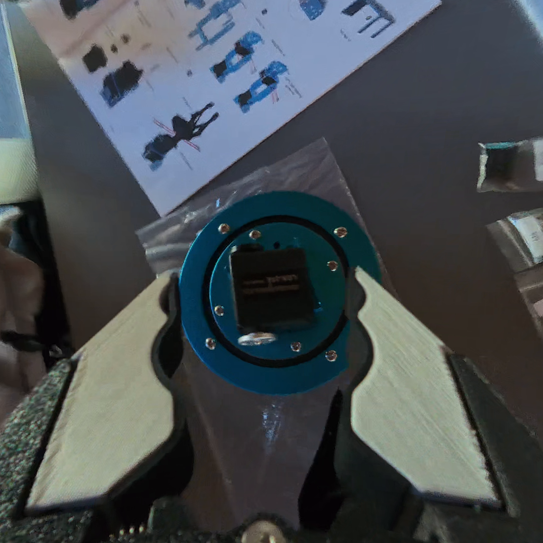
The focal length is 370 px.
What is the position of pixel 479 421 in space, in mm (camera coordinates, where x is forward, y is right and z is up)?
(71, 42, -31)

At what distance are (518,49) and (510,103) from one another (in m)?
0.044

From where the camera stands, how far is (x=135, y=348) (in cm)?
9.1

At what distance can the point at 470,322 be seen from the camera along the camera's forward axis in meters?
0.259

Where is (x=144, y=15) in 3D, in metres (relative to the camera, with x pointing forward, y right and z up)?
(0.374, -0.122, 0.239)

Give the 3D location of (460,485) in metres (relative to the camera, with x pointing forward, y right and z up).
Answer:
(0.059, 0.032, -0.037)

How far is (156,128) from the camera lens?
348 millimetres

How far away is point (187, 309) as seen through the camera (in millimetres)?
221

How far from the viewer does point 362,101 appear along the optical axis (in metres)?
0.315

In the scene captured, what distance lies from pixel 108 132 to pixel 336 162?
215mm

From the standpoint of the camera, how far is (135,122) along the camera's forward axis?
1.160 ft

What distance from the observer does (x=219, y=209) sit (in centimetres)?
31.4

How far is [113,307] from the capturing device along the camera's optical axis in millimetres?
315

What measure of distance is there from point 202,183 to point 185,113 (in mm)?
71

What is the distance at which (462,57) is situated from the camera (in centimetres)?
30.7
